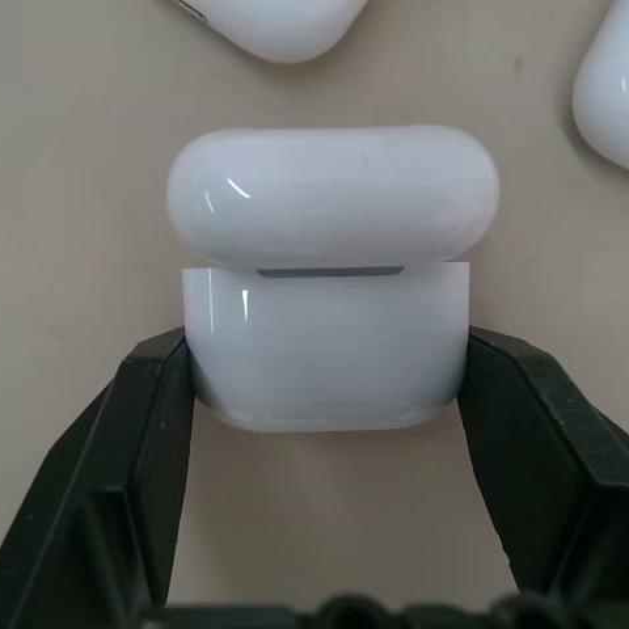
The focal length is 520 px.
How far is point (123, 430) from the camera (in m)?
0.066
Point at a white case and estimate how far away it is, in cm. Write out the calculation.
Position in the image: (325, 308)
Endpoints: (331, 130), (338, 430)
Size in the image = sqrt((338 - 331)^2 + (430 - 130)^2) = 300 px
Real size ≈ 4.8 cm
Distance from the camera = focal length * real size / size in the image = 520 * 4.8 / 300 = 8.3 cm
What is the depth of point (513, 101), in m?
0.094
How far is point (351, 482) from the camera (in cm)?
9.2
